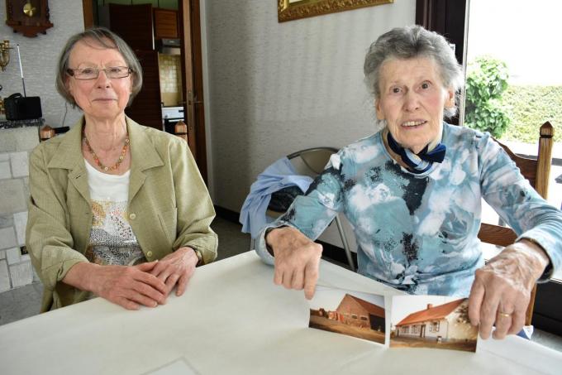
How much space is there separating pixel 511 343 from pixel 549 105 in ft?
6.15

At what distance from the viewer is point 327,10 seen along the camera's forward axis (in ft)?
10.2

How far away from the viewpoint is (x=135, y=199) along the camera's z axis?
149 cm

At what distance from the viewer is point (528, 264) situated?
87 cm

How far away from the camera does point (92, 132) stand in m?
1.56

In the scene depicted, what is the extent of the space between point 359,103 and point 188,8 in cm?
199

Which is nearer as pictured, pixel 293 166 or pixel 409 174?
pixel 409 174

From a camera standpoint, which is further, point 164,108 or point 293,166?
point 164,108

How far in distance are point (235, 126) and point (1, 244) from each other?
2.10 metres

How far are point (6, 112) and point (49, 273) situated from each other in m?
2.38

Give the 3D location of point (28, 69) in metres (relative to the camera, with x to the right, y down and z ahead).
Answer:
(-1.94, -0.90, 3.56)

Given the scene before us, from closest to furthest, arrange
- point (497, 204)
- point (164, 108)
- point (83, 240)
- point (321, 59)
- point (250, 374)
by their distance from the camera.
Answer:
point (250, 374) → point (497, 204) → point (83, 240) → point (321, 59) → point (164, 108)

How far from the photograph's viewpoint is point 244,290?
3.69 ft

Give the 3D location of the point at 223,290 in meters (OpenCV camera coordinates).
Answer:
(-0.14, 0.25, 1.13)

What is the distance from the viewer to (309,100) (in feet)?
11.2

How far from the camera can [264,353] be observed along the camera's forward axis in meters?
0.87

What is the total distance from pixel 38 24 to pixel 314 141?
2.25 m

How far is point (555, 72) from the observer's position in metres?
2.29

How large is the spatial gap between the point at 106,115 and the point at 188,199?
381 millimetres

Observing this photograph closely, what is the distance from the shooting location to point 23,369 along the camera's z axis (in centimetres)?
83

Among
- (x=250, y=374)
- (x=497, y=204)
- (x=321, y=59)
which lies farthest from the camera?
(x=321, y=59)

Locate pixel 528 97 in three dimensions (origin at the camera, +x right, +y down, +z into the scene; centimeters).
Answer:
(128, -47, 241)

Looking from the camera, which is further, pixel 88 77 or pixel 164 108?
pixel 164 108
